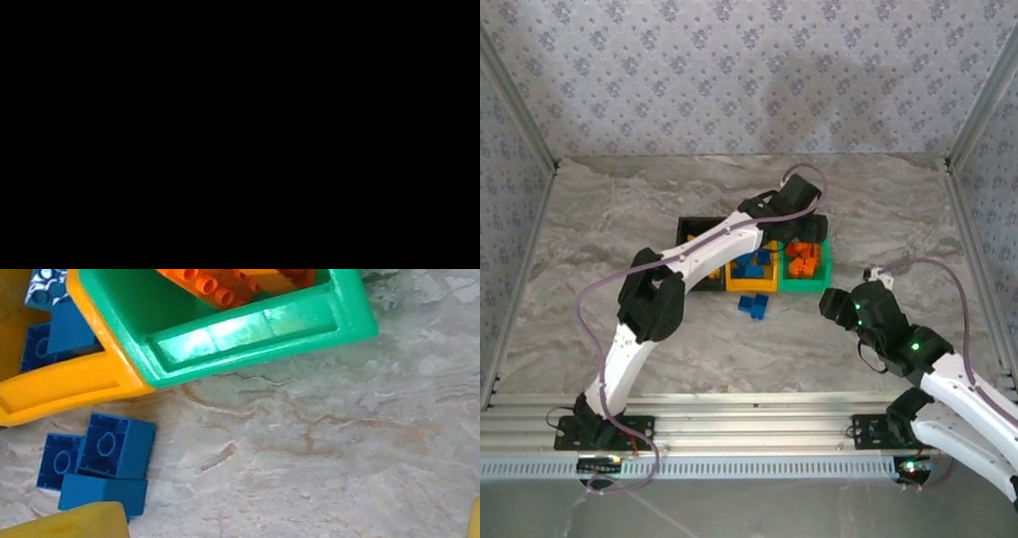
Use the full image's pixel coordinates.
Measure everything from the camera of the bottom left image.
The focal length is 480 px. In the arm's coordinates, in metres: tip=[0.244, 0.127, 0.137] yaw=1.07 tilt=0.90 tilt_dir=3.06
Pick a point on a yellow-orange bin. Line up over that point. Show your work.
Yellow-orange bin: pixel (24, 384)
Going straight down, the gripper lands at: (436, 518)
Gap right in the picture: about -0.210 m
Gap up in the picture: about 0.074 m
Picture right, in the arm's axes = (cos(yaw), sin(yaw)) = (cos(1.07), sin(1.07)) = (0.480, 0.877)
Picture up, in the arm's axes = (-sin(yaw), cos(yaw)) = (-0.877, 0.480)
Move = gap right * picture right + gap up * picture up = -0.210 * (0.480, 0.877) + 0.074 * (-0.877, 0.480) = (-0.166, -0.149) m
Goal = tip + move = (0.244, 0.127) + (-0.166, -0.149) = (0.078, -0.022) m
Length of the move = sqrt((-0.166)^2 + (-0.149)^2) = 0.223 m
Lined up to begin with (within 0.02 m)? 0.223 >= 0.02, so no
